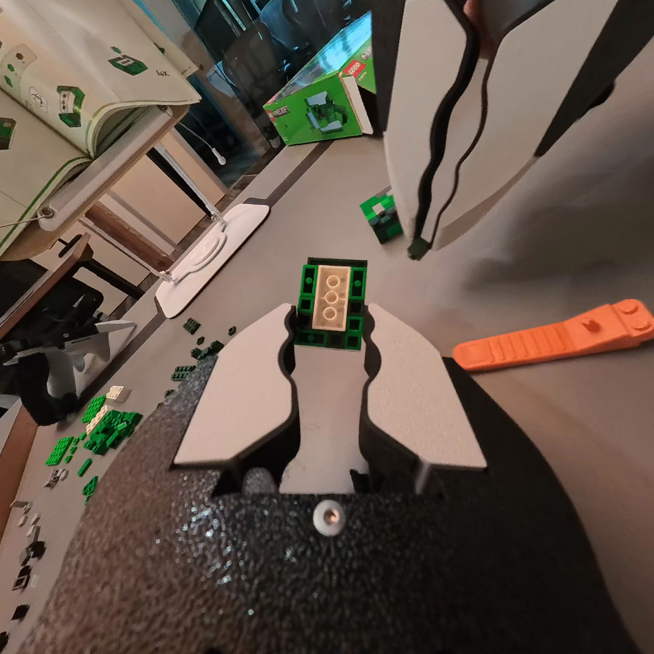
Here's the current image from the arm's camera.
how much farther is the green LEGO box @ x=318, y=109 compared to the small finished green build @ x=380, y=219
(a) 0.115 m
(b) 0.179 m
b
Determine whether the orange brick separator @ x=552, y=339 is positioned at a distance of less than 0.22 m from the camera.
(a) Yes
(b) No
a
Given the green brick assembly @ x=332, y=308 and the open instruction booklet @ x=71, y=88, return the one farther from the camera.
(a) the green brick assembly
(b) the open instruction booklet
b
